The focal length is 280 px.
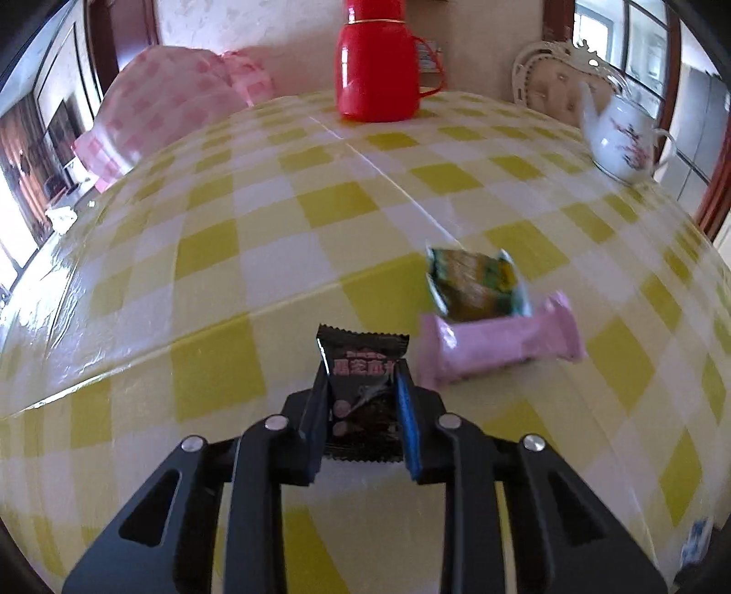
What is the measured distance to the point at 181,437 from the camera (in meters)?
0.11

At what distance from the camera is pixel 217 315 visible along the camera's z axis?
157 millimetres

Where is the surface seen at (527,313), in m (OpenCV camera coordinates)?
(0.080, 0.006, 0.122)

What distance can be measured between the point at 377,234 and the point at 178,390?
164mm

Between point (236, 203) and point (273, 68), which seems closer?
point (236, 203)

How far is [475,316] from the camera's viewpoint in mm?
129

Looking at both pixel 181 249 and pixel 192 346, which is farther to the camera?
pixel 181 249

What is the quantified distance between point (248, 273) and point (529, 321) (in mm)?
170

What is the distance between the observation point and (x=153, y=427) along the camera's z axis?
0.11 meters

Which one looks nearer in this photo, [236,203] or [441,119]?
[236,203]

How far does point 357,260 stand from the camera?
0.18 m

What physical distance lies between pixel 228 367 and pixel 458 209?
20.2 cm

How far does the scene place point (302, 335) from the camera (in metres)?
0.15

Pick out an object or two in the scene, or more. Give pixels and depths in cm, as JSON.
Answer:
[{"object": "pink checked cushion", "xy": [169, 105], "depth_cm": 58.9}, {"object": "red thermos jug", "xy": [377, 60], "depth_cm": 29.8}, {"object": "yellow checked tablecloth", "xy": [229, 274], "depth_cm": 17.8}, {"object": "pink snack bar", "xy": [498, 343], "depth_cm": 11.6}, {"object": "green snack packet", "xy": [478, 286], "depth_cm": 13.7}, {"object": "black snack packet", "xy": [361, 366], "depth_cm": 11.1}]

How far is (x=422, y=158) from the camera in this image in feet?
0.91

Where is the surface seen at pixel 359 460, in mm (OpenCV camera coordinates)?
(-2, 63, 99)

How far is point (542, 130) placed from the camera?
0.39m

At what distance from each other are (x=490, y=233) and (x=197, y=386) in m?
0.22
